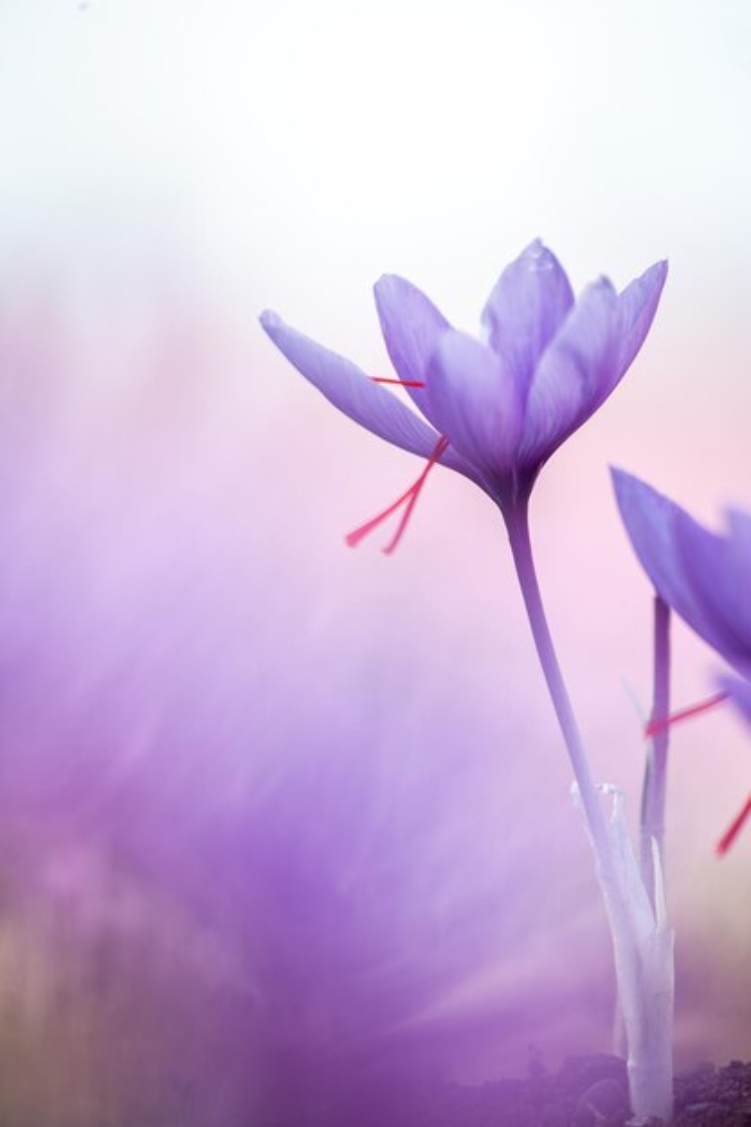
[request] What's the z-distance of the crocus petal at pixel [670, 553] from the camera?
[reply] 10.8 inches
